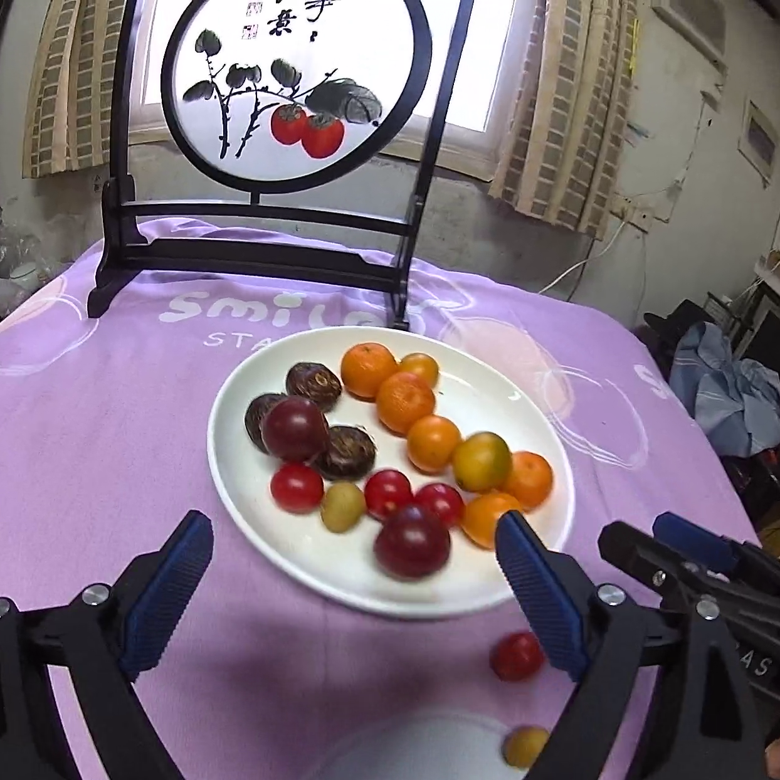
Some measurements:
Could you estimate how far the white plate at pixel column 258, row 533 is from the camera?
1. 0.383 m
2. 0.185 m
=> 2
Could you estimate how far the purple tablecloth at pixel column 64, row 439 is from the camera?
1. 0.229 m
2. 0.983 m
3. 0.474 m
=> 1
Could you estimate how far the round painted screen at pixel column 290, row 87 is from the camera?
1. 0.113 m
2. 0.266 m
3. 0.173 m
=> 2
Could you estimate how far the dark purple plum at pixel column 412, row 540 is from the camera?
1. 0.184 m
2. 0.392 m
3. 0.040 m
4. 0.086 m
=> 1
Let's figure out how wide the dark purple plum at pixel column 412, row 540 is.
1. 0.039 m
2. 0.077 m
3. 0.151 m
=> 1
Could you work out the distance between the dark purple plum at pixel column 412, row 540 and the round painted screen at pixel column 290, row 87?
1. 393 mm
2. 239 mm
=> 1
